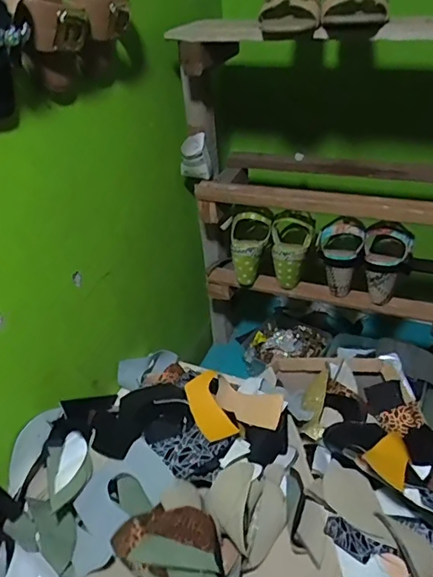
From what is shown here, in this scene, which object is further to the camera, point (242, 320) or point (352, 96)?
point (242, 320)

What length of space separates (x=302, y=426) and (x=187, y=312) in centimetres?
47.7

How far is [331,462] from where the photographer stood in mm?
662

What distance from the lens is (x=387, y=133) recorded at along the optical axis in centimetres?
124.3

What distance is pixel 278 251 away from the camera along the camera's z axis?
910 mm

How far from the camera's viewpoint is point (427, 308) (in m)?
0.874

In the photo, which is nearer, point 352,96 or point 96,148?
point 96,148

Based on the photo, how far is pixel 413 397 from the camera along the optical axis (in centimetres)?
96.5

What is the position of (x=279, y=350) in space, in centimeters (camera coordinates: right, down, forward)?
(14.0, 13.6, 108.4)

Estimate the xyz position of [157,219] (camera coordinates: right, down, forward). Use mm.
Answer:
(-118, -138, 961)

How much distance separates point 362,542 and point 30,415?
47.3 centimetres

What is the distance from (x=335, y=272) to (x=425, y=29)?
41.3cm

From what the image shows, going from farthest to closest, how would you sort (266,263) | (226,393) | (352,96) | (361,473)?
(352,96) → (266,263) → (226,393) → (361,473)

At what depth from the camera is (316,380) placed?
2.582ft

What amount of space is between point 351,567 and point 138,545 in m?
0.248

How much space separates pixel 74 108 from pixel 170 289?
465 mm

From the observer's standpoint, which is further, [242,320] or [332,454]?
[242,320]

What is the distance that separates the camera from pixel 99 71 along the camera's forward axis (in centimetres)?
69.4

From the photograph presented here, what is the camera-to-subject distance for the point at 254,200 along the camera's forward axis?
88.5cm

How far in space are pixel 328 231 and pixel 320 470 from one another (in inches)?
16.63

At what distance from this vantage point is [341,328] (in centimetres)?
127.8

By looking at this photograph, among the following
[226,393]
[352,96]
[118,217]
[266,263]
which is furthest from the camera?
[352,96]

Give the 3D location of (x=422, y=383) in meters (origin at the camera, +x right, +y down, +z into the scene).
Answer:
(0.409, 0.189, 0.972)
